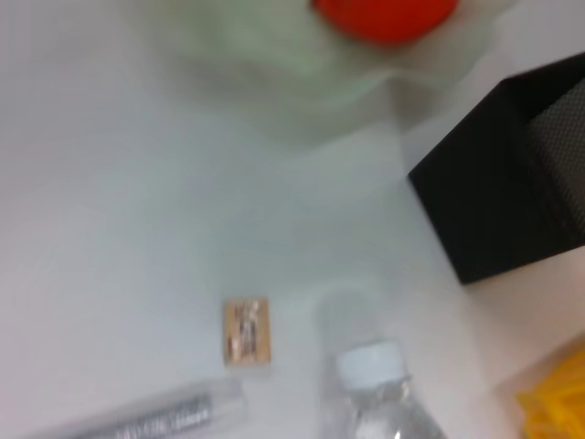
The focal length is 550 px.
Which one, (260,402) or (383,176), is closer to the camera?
(260,402)

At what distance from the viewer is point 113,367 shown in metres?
0.27

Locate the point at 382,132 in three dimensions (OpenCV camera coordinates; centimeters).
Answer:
(5.0, -5.2, 32.7)

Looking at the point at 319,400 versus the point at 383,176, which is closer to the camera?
the point at 319,400

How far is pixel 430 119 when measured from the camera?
334 mm

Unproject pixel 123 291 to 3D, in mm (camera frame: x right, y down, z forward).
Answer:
(-87, 35, 277)

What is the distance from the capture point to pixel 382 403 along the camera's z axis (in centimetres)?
28.3

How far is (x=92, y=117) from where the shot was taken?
300 millimetres

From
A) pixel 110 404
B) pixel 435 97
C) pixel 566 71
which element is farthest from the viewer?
pixel 435 97

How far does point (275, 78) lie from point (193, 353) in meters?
0.16

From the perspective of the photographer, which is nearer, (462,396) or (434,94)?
(462,396)

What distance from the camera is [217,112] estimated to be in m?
0.31

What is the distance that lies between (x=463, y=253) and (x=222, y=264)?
12.7cm

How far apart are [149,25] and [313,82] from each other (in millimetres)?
101

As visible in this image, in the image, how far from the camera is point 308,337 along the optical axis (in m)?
0.29

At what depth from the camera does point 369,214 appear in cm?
31.0

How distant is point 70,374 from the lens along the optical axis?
0.26 m

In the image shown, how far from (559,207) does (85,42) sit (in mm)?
259

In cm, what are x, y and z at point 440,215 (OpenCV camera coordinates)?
(7.6, -0.3, 29.9)

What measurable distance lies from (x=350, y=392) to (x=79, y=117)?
0.20 meters

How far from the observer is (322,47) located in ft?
1.10

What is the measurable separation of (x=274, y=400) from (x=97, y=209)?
132mm

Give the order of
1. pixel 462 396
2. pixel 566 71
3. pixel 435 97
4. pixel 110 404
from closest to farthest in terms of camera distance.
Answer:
1. pixel 566 71
2. pixel 110 404
3. pixel 462 396
4. pixel 435 97
